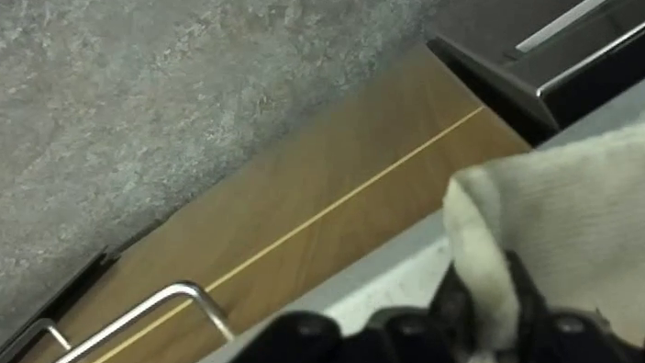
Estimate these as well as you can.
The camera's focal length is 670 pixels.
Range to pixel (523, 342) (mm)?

136

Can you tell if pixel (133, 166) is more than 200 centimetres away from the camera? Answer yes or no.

no

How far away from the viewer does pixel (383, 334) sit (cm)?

12

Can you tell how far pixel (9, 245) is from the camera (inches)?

47

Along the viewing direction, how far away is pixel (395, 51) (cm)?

106

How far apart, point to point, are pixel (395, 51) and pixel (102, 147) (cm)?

51

